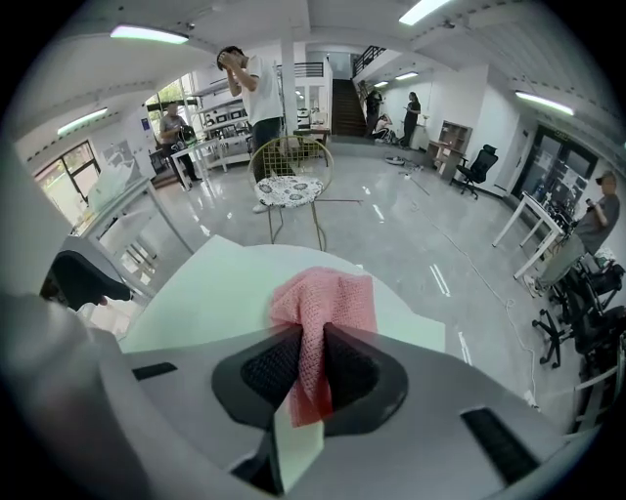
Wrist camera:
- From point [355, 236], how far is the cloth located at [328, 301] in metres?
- 1.18 m.
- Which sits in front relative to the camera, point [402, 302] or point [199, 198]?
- Point [402, 302].
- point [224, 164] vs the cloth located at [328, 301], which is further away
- Point [224, 164].
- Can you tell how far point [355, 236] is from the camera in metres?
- 1.23 m.
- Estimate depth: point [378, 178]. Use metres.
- 2.10 m.
